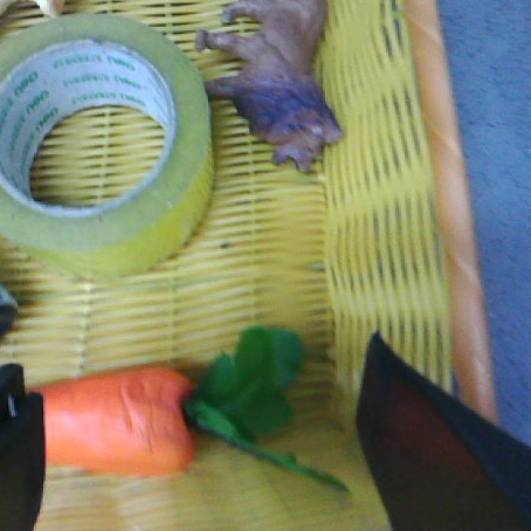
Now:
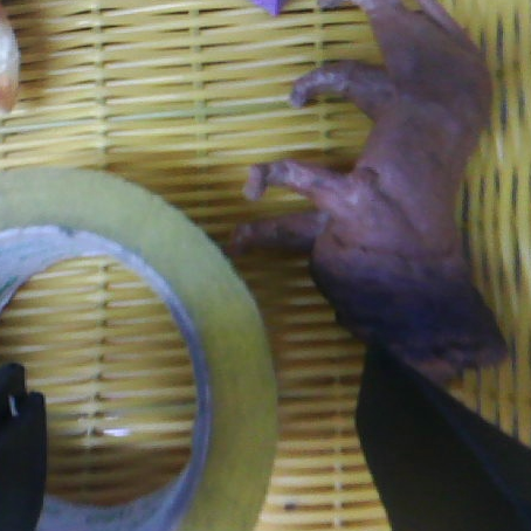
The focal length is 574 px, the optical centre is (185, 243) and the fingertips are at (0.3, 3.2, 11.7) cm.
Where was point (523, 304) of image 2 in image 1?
[349, 108]
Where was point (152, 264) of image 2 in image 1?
[144, 55]
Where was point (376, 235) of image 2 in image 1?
[265, 62]
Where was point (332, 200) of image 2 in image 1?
[242, 48]
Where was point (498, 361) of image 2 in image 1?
[338, 140]
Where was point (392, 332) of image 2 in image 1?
[275, 115]
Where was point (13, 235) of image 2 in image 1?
[68, 45]
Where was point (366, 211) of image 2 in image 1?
[260, 51]
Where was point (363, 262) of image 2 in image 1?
[259, 76]
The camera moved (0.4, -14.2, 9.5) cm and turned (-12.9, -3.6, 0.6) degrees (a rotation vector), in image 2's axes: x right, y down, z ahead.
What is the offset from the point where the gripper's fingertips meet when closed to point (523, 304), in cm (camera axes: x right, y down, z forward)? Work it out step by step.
Match in image 1: (349, 108)
Lens distortion: small
Corrected for the turn = (349, 108) rotated by (12.9, 3.6, -0.6) degrees = (403, -46)
Parallax in y = -46 - 304 = -350 px
Pixels from centre = -46 - 243 = -289 px
Depth = (focal length × move down - pixels from centre × move ahead) / parallax = (574 × (-14.2) - (-289) × 9.5) / (-350) = (-8150.8 - (-2745.5)) / (-350) = -5405.3 / (-350) = 15.4 cm
Right of the camera ≈ 8.9 cm
Down from the camera ≈ 1.6 cm
Offset = (right, down, depth) - fingertips = (8.9, 1.6, 15.4) - (0.3, 3.2, 11.7) = (8.6, -1.6, 3.7) cm
Would the fingertips close on that exact spot? no
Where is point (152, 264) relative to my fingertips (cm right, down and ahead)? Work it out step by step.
Match in image 1: (144, 55)
Lens distortion: small
Corrected for the turn = (144, 55) rotated by (12.9, 3.6, -0.6) degrees = (175, -101)
Parallax in y = -101 - 264 = -365 px
Pixels from centre = -101 - 243 = -344 px
Depth = (focal length × move down - pixels from centre × move ahead) / parallax = (574 × (-14.2) - (-344) × 9.5) / (-365) = (-8150.8 - (-3268)) / (-365) = -4882.8 / (-365) = 13.4 cm
Right of the camera = (x - centre x) × depth / focal length = (152 - 185) × 13.4 / 574 = -0.8 cm
Down from the camera = (y - centre y) × depth / focal length = (264 - 243) × 13.4 / 574 = 0.5 cm
Offset = (right, down, depth) - fingertips = (-0.8, 0.5, 13.4) - (0.3, 3.2, 11.7) = (-1.1, -2.7, 1.7) cm
Would the fingertips close on that exact spot? no
